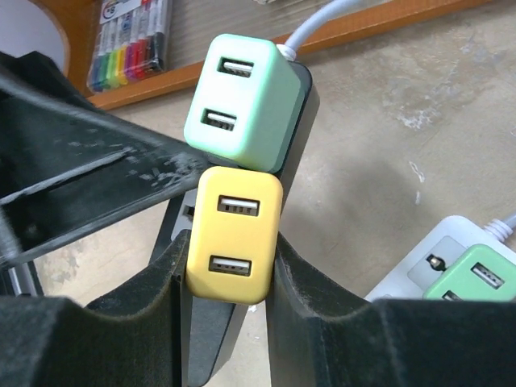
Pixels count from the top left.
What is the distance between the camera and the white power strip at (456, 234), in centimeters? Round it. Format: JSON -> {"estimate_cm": 20}
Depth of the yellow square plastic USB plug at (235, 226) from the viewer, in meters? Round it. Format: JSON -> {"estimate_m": 0.10}
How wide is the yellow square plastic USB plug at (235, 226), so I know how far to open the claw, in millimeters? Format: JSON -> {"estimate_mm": 26}
